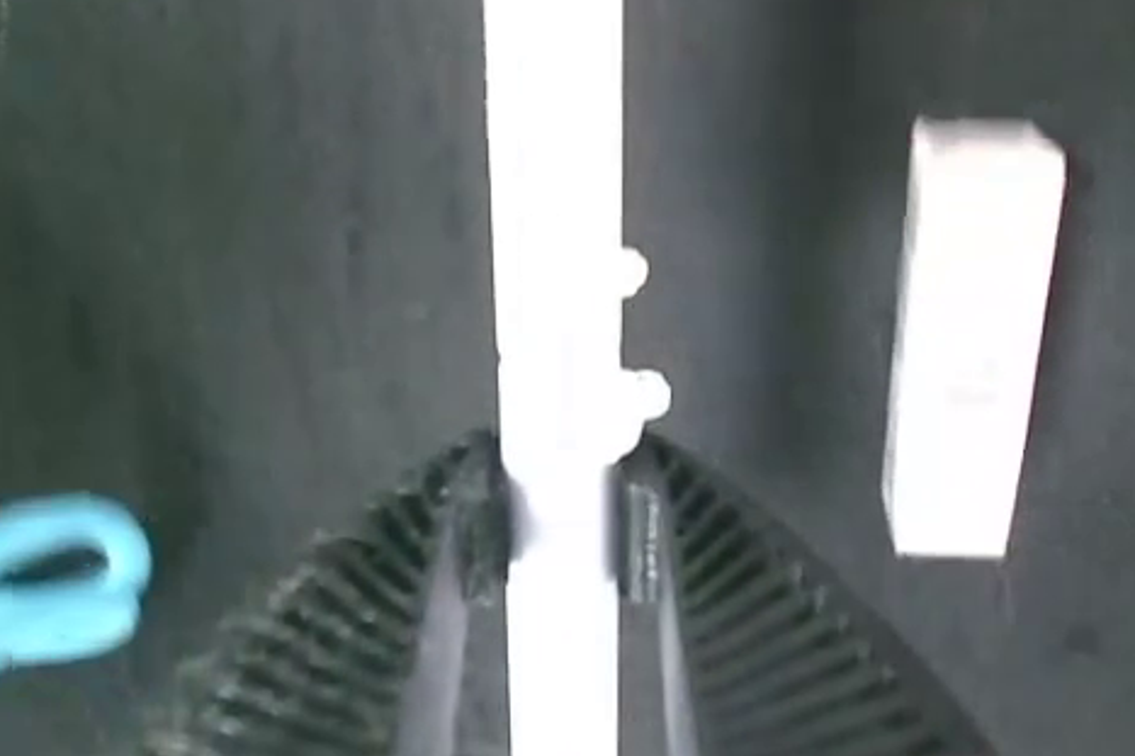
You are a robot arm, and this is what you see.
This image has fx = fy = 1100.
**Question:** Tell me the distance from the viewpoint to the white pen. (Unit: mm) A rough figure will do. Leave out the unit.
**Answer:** 109

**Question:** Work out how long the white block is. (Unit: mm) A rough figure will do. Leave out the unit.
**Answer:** 62

